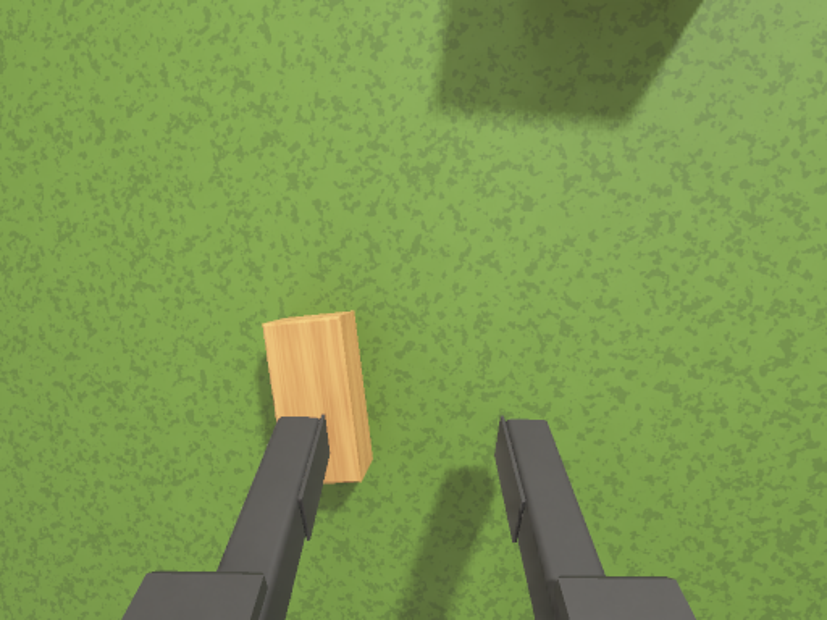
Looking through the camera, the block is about 140 mm away.
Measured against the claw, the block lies left.
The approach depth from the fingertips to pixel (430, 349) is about 32 mm.
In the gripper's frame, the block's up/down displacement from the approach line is 9 mm up.
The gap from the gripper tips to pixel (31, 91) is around 204 mm.
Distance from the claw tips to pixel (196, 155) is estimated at 133 mm.
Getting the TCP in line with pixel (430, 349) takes 7 mm to the right and 11 mm up.
